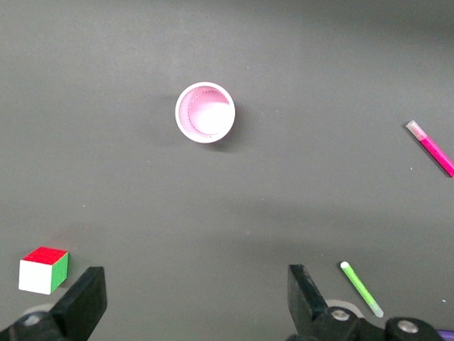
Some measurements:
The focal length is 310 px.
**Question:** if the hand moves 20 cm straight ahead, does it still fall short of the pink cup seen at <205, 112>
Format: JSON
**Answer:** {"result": true}

